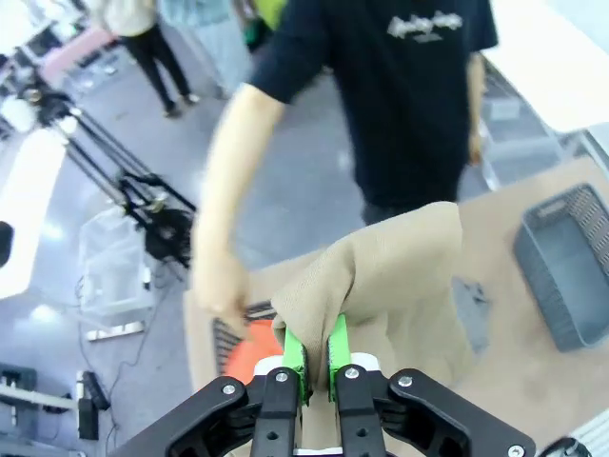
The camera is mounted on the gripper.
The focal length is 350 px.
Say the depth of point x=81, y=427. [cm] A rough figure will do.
154
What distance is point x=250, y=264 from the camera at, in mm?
1839
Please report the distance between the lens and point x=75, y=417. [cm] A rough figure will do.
164
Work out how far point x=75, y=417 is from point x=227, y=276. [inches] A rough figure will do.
84
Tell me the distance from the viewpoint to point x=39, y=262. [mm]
2424
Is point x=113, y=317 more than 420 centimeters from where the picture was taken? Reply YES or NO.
NO
